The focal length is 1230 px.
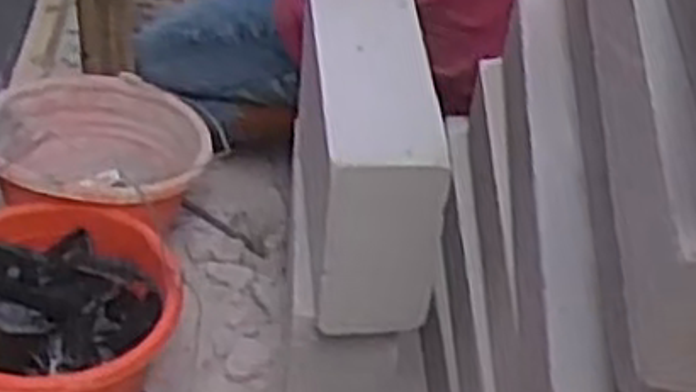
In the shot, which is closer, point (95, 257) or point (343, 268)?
point (343, 268)

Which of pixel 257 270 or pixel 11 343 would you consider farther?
pixel 257 270

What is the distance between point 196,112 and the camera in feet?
4.58

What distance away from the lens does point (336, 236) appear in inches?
40.78

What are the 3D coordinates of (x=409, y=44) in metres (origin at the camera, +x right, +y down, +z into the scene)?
(0.057, -0.140, 1.142)

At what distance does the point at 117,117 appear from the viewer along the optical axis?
1.40 m

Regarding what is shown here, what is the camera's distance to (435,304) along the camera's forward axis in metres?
1.14

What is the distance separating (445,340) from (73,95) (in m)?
0.53

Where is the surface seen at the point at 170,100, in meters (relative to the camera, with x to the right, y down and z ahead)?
(-0.201, -0.108, 1.393)

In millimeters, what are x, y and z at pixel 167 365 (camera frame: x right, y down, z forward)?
(-190, 179, 1296)

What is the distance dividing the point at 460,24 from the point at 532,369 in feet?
1.20

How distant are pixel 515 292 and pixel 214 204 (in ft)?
1.34

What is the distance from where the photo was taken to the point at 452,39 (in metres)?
1.29

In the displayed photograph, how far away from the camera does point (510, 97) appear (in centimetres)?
125.5

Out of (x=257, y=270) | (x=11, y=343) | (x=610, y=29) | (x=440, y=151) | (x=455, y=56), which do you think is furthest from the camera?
(x=257, y=270)

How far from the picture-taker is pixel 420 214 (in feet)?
3.37

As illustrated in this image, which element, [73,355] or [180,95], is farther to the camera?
[180,95]

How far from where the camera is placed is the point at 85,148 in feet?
4.56

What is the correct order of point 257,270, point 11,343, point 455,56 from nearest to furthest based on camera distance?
point 11,343 → point 455,56 → point 257,270

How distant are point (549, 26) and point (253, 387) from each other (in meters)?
0.48

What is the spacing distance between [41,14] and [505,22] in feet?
2.39

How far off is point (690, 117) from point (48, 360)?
0.67m

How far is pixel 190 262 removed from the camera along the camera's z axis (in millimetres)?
1442
